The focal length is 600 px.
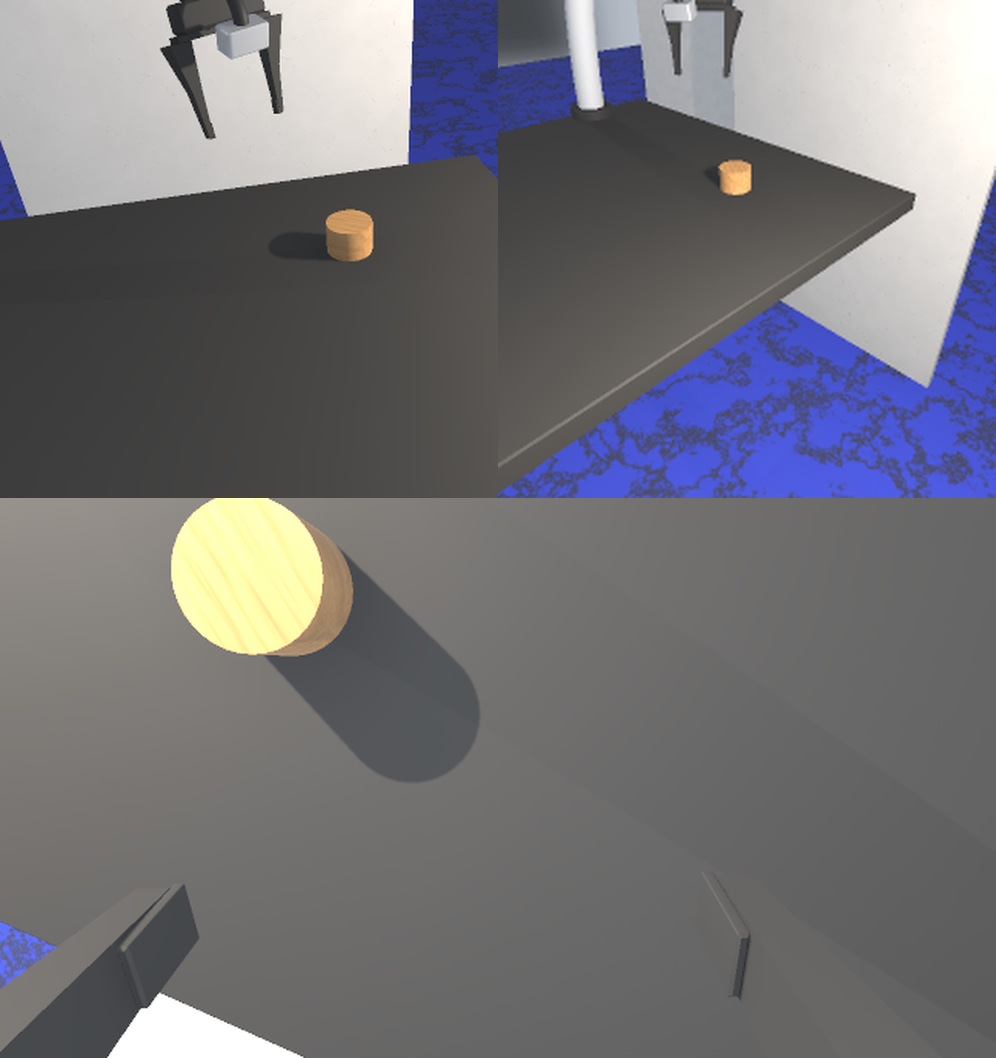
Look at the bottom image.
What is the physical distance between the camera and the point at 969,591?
0.218 metres

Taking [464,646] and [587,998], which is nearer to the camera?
[464,646]

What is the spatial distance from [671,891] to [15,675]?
0.277 meters

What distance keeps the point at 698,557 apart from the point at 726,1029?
193 millimetres

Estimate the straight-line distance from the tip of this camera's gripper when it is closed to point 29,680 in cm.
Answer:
23.9

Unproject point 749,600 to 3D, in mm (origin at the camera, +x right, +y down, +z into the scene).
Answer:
(93, -66, 221)

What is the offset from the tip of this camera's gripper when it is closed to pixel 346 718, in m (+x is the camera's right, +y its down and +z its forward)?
(-0.052, -0.042, 0.147)

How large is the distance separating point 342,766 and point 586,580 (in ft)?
0.388

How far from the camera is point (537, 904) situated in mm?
247

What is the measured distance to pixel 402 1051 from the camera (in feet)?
0.858

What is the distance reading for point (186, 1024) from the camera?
26.55 inches

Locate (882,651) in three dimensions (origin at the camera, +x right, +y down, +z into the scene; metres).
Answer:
(0.144, -0.047, 0.223)

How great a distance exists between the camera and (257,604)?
7.63 inches

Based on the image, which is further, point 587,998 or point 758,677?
point 587,998

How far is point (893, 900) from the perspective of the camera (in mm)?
240

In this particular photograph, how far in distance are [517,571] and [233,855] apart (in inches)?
6.39

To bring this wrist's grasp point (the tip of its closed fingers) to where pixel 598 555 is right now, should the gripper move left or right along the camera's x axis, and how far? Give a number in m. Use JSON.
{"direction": "right", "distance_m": 0.045}

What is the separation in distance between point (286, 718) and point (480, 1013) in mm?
148

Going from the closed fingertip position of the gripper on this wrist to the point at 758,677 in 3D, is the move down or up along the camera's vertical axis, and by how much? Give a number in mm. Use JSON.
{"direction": "up", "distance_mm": 57}

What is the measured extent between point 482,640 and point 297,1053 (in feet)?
0.643

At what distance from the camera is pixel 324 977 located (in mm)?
256

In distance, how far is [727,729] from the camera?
230 millimetres

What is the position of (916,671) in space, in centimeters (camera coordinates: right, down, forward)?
(15.7, -4.0, 22.4)

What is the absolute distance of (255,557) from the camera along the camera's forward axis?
19.1cm
